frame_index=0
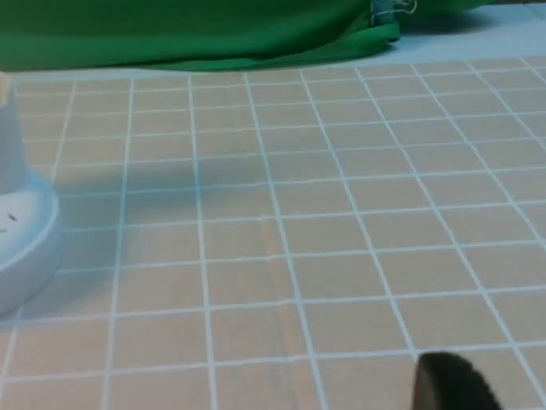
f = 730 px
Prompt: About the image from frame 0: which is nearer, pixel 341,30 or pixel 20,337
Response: Pixel 20,337

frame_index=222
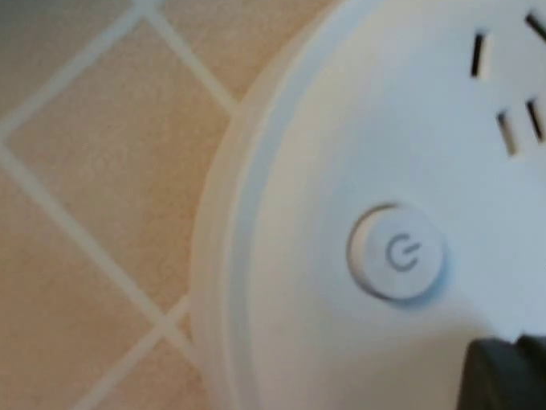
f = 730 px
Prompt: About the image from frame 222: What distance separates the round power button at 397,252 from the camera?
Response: Roughly 11.9 cm

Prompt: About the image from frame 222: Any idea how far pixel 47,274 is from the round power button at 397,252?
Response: Roughly 6.3 cm

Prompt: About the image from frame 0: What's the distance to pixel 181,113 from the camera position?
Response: Roughly 55.8 cm

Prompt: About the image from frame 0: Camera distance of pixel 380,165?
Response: Roughly 50.1 cm

